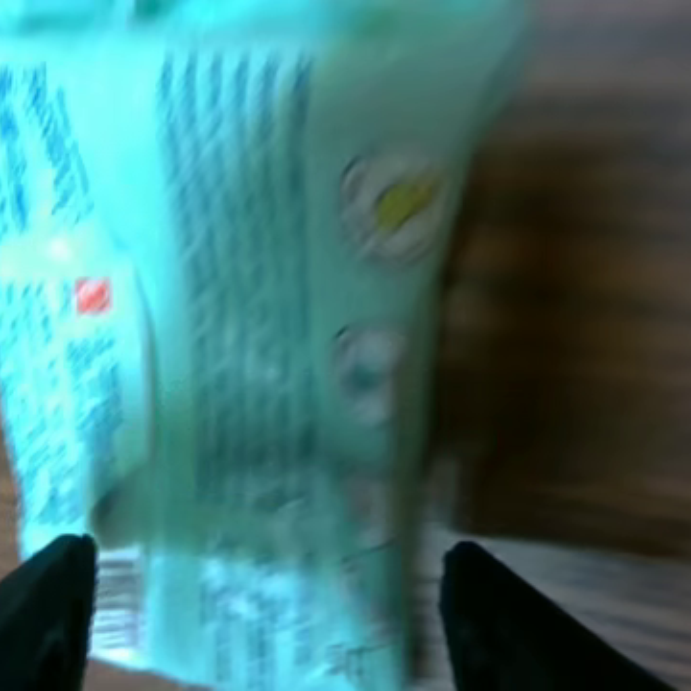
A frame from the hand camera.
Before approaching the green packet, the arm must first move 0.6 centimetres left and 6.2 centimetres up.
